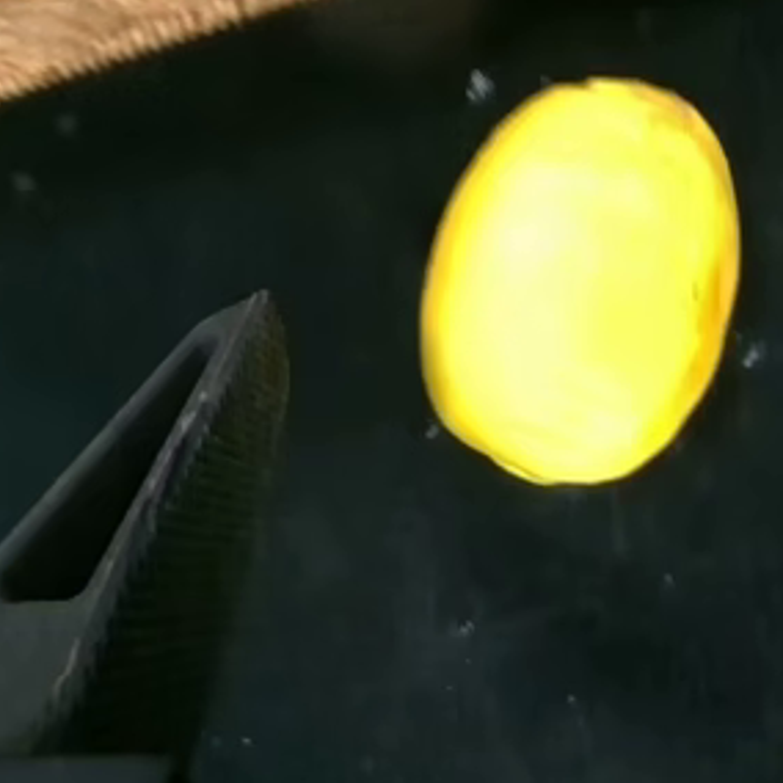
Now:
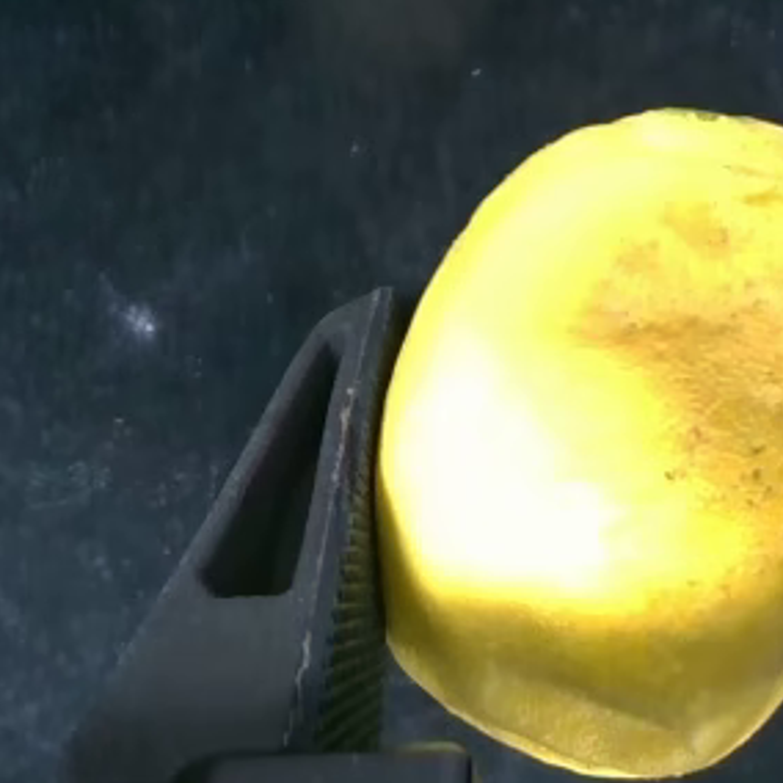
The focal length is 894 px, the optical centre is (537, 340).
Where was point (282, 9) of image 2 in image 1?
out of view
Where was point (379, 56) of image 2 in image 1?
out of view
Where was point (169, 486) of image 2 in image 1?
out of view
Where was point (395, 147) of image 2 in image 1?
out of view
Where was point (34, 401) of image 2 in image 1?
out of view
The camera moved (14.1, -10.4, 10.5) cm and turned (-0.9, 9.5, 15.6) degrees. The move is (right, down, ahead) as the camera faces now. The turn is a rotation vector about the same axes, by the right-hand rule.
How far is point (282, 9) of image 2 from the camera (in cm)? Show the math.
Same point in image 1: out of view, so can't triangulate
Estimated depth ~ 13.0 cm
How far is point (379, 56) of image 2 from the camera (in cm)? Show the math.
Same point in image 1: out of view, so can't triangulate
Estimated depth ~ 13.4 cm
